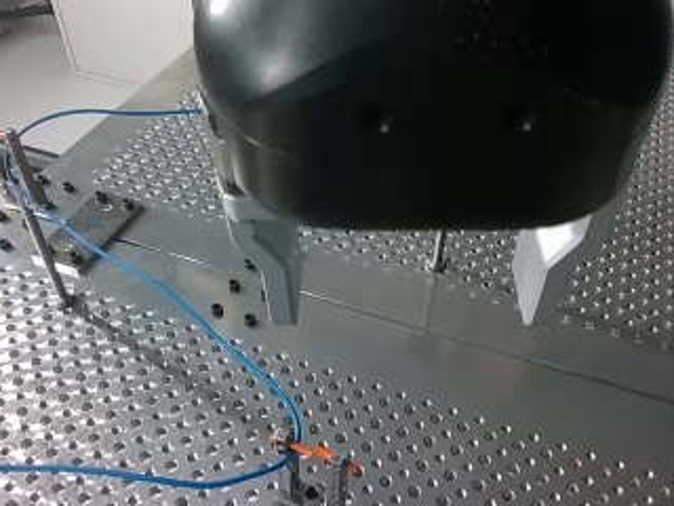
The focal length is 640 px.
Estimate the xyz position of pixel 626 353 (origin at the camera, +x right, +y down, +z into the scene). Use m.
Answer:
(0.237, 0.082, 0.516)

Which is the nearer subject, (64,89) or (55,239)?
(55,239)

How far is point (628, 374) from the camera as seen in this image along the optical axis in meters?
0.501

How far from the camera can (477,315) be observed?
543mm

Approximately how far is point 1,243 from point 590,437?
1.729ft

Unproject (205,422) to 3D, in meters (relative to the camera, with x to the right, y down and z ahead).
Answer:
(-0.095, 0.123, 0.463)

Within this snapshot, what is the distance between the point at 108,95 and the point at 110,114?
55.00 inches

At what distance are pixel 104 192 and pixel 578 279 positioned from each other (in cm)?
45.9

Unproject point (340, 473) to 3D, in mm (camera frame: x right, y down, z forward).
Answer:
(1, 96, 276)

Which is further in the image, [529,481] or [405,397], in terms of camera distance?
[405,397]

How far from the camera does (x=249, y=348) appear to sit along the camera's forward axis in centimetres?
51.3

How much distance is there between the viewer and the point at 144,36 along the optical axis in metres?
1.915

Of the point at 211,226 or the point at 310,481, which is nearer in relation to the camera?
the point at 310,481

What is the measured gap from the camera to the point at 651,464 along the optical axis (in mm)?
445

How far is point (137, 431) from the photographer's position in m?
0.458

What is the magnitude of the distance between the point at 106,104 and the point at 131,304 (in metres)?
1.621

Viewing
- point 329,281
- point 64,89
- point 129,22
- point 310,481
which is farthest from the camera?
point 64,89

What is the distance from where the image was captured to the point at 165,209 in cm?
63.5

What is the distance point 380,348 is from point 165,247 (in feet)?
0.734

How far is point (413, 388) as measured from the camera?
19.26 inches

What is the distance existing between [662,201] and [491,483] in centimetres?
38.6

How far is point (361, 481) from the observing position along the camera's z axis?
0.433m

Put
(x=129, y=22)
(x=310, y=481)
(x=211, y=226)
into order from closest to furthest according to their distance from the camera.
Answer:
(x=310, y=481) < (x=211, y=226) < (x=129, y=22)
